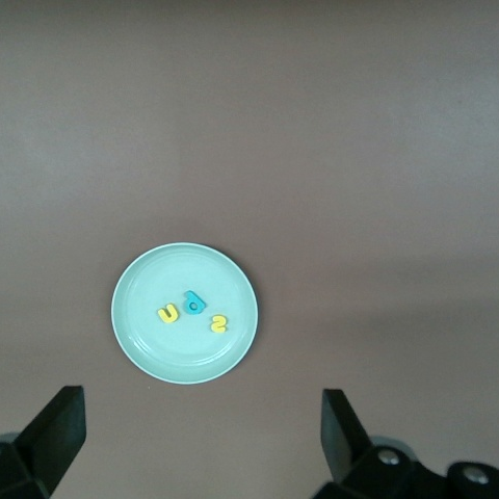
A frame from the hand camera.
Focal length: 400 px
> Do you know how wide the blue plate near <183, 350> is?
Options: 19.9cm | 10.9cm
19.9cm
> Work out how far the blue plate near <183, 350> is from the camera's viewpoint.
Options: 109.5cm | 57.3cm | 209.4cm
57.3cm
